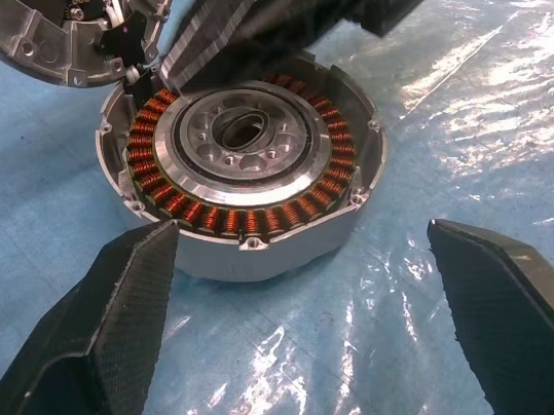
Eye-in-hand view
Depth-wise, which is further back, the spot at pixel 343,382 or the spot at pixel 459,2?
Options: the spot at pixel 459,2 | the spot at pixel 343,382

the spot at pixel 459,2

Depth-wise, which is further back, the spot at pixel 399,409 or the spot at pixel 539,239?
Options: the spot at pixel 399,409 | the spot at pixel 539,239

the spot at pixel 539,239

Depth-wise, which is further back, the spot at pixel 419,209 or the spot at pixel 380,318?
Options: the spot at pixel 419,209 | the spot at pixel 380,318

the spot at pixel 419,209

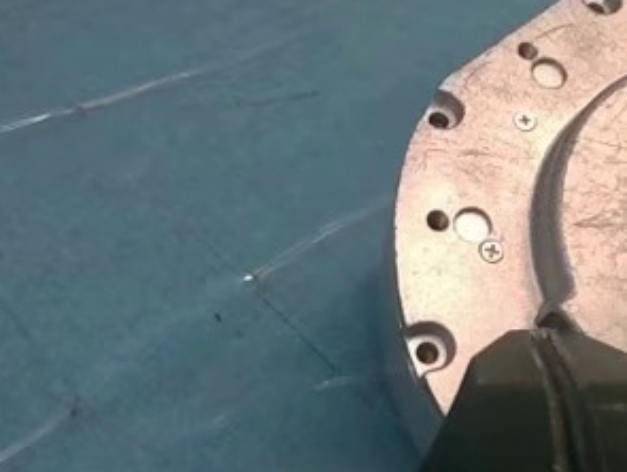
Depth-wise, which is further back, the spot at pixel 623,332 or the spot at pixel 581,111?
Options: the spot at pixel 623,332 | the spot at pixel 581,111

the spot at pixel 581,111

Depth-wise, which is further back, the spot at pixel 185,92 or the spot at pixel 266,434?
Options: the spot at pixel 266,434 | the spot at pixel 185,92

the spot at pixel 185,92

Depth-wise, which is further back, the spot at pixel 268,343 or the spot at pixel 122,147?
Options: the spot at pixel 122,147 | the spot at pixel 268,343

the spot at pixel 122,147

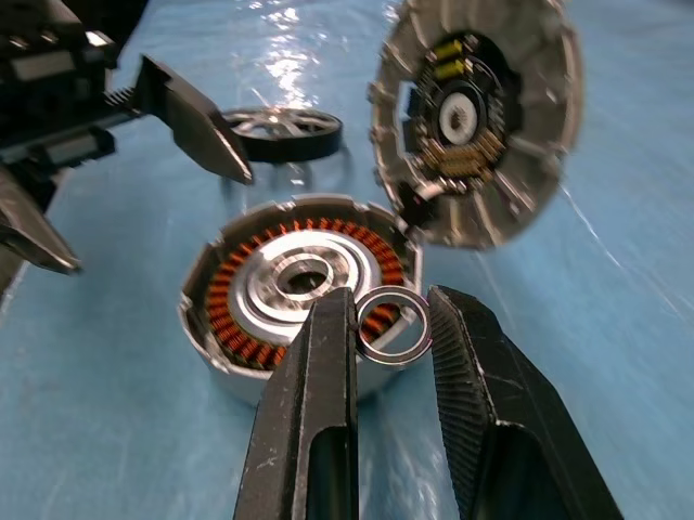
Depth-wise, which is further back, the spot at pixel 329,392 or the spot at pixel 627,388?
Options: the spot at pixel 329,392 | the spot at pixel 627,388

the spot at pixel 627,388

Depth-wise, which is further back, the spot at pixel 651,161 or the spot at pixel 395,232?
Options: the spot at pixel 651,161 | the spot at pixel 395,232

the spot at pixel 651,161

Depth-wise, which is further back, the spot at pixel 408,120 or the spot at pixel 311,88?
Options: the spot at pixel 408,120 | the spot at pixel 311,88

the spot at pixel 311,88

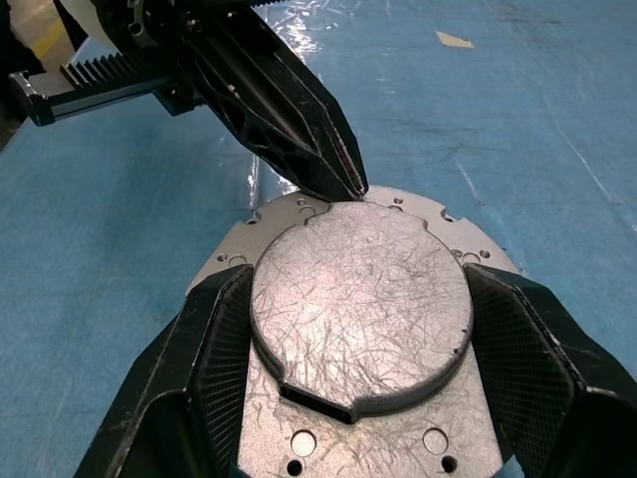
Depth-wise, which is further back, the spot at pixel 138,290 or the spot at pixel 262,209?
Options: the spot at pixel 262,209 | the spot at pixel 138,290

the spot at pixel 138,290

Depth-wise, which is further back, the spot at pixel 603,357 or the spot at pixel 273,255?
Options: the spot at pixel 273,255 | the spot at pixel 603,357

the spot at pixel 273,255

Depth-wise, which is further back, the spot at pixel 507,60 or the spot at pixel 294,177?
Options: the spot at pixel 507,60 | the spot at pixel 294,177

the spot at pixel 507,60

